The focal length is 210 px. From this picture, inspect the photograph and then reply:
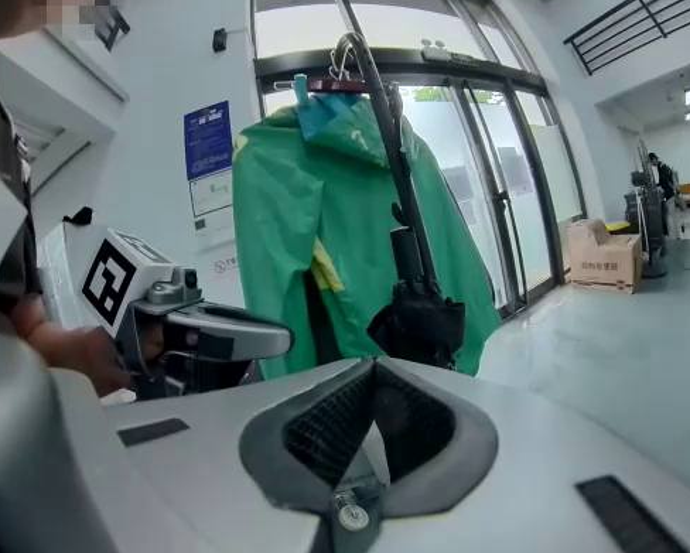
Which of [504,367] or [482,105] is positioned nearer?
[504,367]

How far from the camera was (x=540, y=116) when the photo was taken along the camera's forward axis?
66.61 inches

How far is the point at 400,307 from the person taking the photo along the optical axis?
250 mm

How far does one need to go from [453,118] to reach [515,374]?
2.270 metres

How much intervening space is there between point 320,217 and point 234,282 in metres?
1.000

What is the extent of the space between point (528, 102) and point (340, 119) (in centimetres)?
338.4

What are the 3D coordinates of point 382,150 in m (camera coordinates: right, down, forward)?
(0.065, -0.234, 0.352)

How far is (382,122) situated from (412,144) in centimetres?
14.8

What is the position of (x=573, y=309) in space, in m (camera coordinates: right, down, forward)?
(2.203, 0.386, 1.388)

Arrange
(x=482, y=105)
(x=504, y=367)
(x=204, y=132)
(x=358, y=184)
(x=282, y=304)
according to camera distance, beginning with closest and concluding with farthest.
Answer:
(x=282, y=304)
(x=358, y=184)
(x=204, y=132)
(x=504, y=367)
(x=482, y=105)

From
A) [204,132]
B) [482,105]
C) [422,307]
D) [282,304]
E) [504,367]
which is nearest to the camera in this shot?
[422,307]

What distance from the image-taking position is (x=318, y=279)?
1.174 feet

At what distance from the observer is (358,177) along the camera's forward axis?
37.8 centimetres

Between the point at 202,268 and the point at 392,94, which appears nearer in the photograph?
the point at 392,94

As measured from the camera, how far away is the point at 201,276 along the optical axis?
1.129m

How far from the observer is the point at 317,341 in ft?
1.241

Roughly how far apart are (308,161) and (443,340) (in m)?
0.356

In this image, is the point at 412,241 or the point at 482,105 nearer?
the point at 412,241

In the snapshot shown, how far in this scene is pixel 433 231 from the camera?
435 millimetres

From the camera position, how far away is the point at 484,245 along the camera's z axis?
1.703 m

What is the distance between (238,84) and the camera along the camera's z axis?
103.0cm

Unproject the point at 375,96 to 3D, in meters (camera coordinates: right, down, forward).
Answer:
(0.037, -0.273, 0.259)

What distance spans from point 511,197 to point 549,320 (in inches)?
51.23
